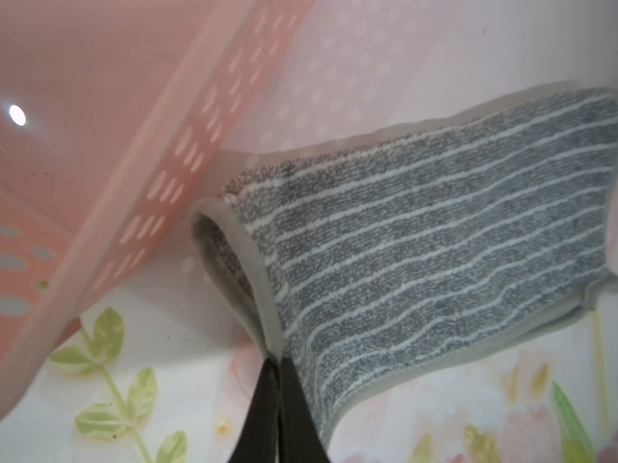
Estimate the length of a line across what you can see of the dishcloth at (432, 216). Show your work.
Actual size ≈ 13.4 cm
Opposite edges: (394, 139), (498, 350)
Apparent size = √((498 - 394)² + (350 - 139)²) = 235 px
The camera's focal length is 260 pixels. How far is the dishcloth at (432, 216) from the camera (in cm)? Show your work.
Distance = focal length · actual size / apparent size = 260 · 13.4 / 235 = 14.8 cm
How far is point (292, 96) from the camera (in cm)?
13.5
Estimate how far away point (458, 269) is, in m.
0.144
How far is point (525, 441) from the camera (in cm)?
16.6
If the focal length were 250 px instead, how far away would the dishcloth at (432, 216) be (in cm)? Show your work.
Distance = focal length · actual size / apparent size = 250 · 13.4 / 235 = 14.3 cm
